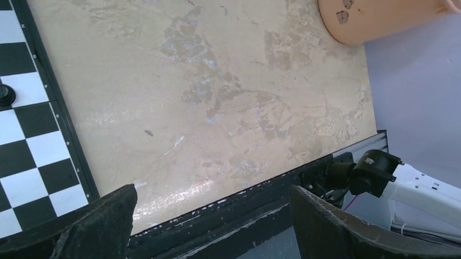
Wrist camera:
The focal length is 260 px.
Input: Before grasping the chessboard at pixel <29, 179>, does the gripper need to go left? (Y/N)
Output: Y
Input: lateral delta fingertips to the black pawn at pixel <1, 95>
Use centimeters. Positive means right.
Output: -22.0
Input: Determine if the end effector, advanced 21 centimeters along its pointing direction, would still be short of the black pawn at pixel <1, 95>. (Y/N)
Output: N
Input: How far must the jaws travel forward to reach the level of the chessboard, in centimeters?
Output: 8.9
